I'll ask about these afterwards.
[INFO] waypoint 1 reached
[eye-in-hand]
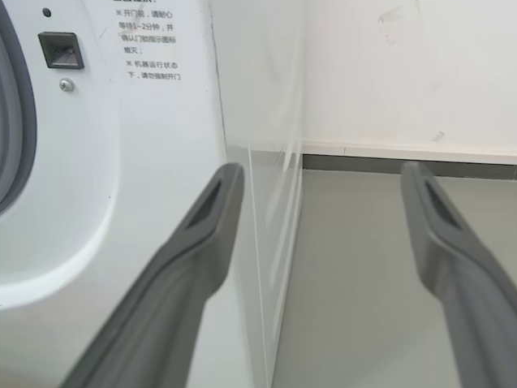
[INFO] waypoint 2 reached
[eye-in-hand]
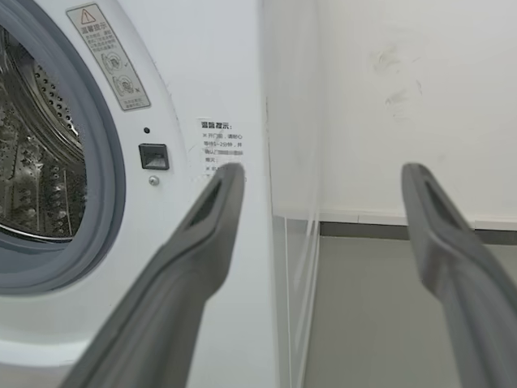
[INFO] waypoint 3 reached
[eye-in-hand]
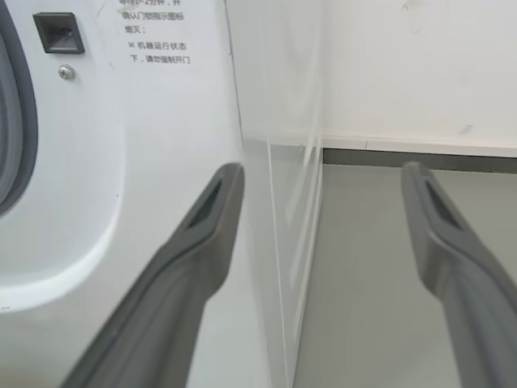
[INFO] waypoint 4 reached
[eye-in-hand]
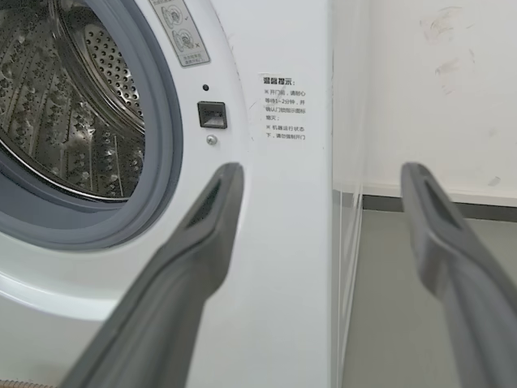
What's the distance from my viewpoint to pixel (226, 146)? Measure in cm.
33.5 cm
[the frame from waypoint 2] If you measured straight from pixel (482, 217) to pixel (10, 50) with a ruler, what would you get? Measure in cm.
104.4 cm
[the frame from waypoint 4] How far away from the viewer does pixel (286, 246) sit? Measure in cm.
34.9 cm
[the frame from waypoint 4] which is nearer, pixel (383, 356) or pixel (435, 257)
Pixel (435, 257)
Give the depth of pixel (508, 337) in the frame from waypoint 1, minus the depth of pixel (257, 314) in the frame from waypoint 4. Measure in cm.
-34.5 cm
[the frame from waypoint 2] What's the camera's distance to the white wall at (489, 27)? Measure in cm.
72.8 cm
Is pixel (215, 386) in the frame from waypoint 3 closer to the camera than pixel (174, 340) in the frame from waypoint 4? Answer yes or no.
No
